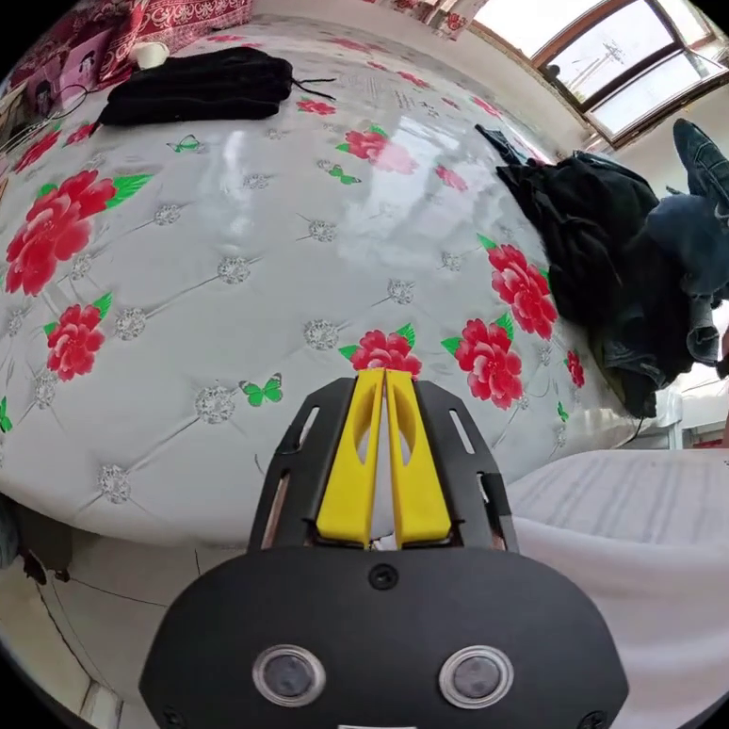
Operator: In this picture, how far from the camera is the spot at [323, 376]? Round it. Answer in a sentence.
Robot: From the look of it, the spot at [323, 376] is 29 cm from the camera.
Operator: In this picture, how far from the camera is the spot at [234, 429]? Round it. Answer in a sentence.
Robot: From the look of it, the spot at [234, 429] is 24 cm from the camera.
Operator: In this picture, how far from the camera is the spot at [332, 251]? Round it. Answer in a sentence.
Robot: From the look of it, the spot at [332, 251] is 34 cm from the camera.
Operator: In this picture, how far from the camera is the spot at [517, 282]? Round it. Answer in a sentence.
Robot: From the look of it, the spot at [517, 282] is 49 cm from the camera.
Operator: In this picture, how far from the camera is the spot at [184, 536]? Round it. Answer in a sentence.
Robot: From the look of it, the spot at [184, 536] is 19 cm from the camera.
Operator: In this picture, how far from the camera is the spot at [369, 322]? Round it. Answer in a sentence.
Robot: From the look of it, the spot at [369, 322] is 33 cm from the camera.
